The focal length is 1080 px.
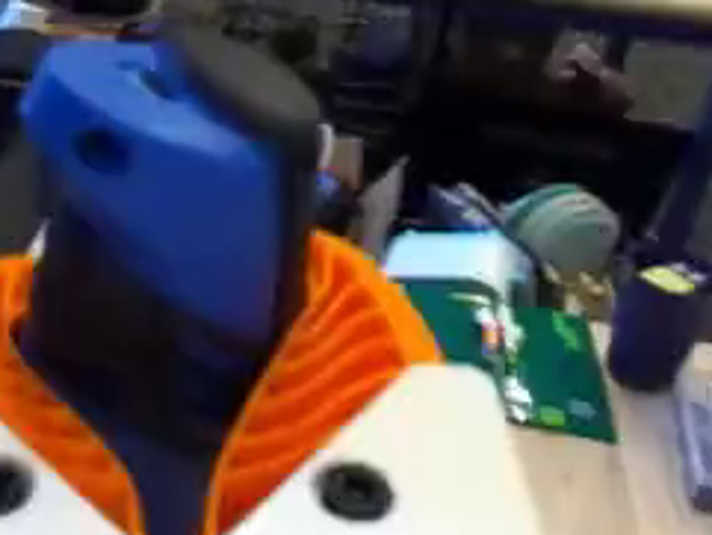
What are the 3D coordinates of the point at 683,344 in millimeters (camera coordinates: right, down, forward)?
(248, 58, 918)

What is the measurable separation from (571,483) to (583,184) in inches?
66.77

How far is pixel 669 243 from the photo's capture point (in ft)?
7.991

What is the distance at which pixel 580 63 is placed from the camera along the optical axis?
9.575 ft

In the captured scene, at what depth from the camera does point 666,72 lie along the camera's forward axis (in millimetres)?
3961

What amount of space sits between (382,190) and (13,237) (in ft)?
2.359

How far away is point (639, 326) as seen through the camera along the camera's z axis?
91.7 centimetres

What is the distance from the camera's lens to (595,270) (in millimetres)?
1284

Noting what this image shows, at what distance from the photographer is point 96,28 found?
64.43 inches

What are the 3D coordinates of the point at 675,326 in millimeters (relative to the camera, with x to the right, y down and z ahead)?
(239, 43, 906)

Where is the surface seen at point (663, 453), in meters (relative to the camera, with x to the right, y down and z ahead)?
(0.223, 0.137, 0.884)

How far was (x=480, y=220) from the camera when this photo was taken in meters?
1.214

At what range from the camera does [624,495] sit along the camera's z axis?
2.747 feet

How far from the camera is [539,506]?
808 millimetres
